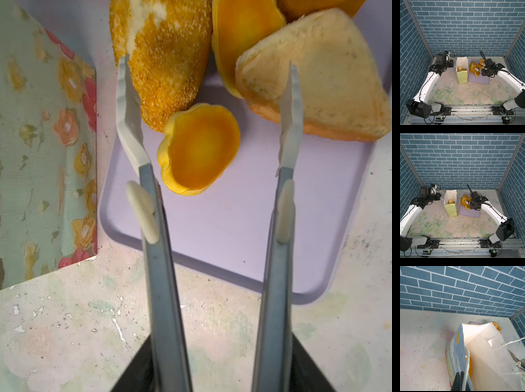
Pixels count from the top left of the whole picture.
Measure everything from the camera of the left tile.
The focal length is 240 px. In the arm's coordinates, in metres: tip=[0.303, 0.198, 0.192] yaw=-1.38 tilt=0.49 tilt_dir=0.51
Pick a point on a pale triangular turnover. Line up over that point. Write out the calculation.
Pale triangular turnover: pixel (330, 77)
Spot straight below the gripper: (215, 342)
Error right in the picture ≈ 0.080 m
Error up in the picture ≈ 0.153 m
Picture right, in the arm's axes = (cos(yaw), sin(yaw)) = (cos(-1.38), sin(-1.38)) = (0.190, -0.982)
Picture up, in the arm's axes = (-sin(yaw), cos(yaw)) = (0.982, 0.190)
Move = error right × picture right + error up × picture up = 0.080 × (0.190, -0.982) + 0.153 × (0.982, 0.190) = (0.165, -0.049) m
New position = tip + move = (0.303, 0.198) + (0.165, -0.049) = (0.468, 0.149) m
Distance to move = √(0.165² + (-0.049)²) = 0.172 m
Already lined up (within 0.02 m)? 0.172 ≥ 0.02, so no
